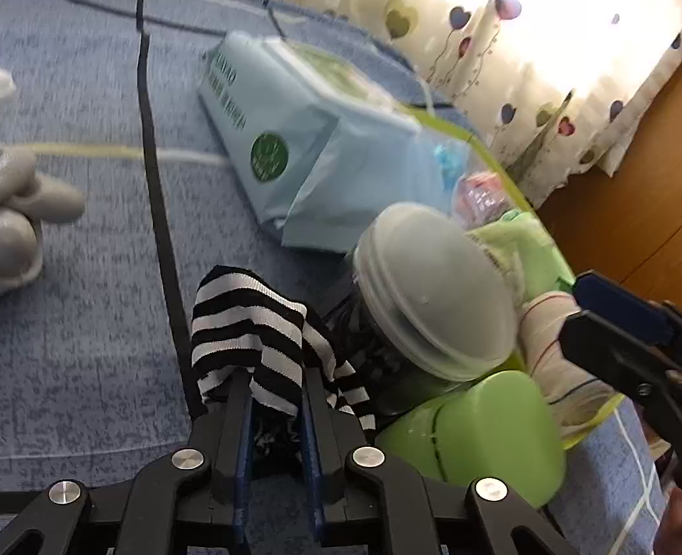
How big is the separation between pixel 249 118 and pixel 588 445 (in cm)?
30.8

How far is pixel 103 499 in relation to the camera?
0.193 feet

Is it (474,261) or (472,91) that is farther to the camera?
(472,91)

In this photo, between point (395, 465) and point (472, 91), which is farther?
point (472, 91)

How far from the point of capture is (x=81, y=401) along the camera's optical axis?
102 millimetres

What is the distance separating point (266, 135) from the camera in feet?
0.580

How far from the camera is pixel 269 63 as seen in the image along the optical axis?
18.2 cm

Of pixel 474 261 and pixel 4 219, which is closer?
pixel 4 219

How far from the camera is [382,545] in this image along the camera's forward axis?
58 millimetres

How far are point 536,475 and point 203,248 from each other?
156 mm

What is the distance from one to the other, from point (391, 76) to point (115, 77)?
13.09 inches

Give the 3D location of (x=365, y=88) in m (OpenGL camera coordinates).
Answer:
(0.016, 0.098, -0.193)

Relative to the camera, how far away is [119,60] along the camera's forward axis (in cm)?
21.7

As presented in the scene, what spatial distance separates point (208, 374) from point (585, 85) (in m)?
1.029

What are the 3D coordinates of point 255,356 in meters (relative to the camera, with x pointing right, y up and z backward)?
(-0.023, -0.021, -0.105)

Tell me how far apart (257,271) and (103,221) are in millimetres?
71

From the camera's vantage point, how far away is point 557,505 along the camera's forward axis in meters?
0.184

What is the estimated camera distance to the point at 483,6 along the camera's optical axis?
0.583m

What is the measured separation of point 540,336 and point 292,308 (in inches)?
6.88

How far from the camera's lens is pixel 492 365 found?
4.93 inches

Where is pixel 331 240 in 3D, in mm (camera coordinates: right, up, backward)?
(-4, 15, -167)

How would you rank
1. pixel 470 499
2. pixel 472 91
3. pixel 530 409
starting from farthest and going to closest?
pixel 472 91, pixel 530 409, pixel 470 499

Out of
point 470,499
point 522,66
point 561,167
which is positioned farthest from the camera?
point 561,167
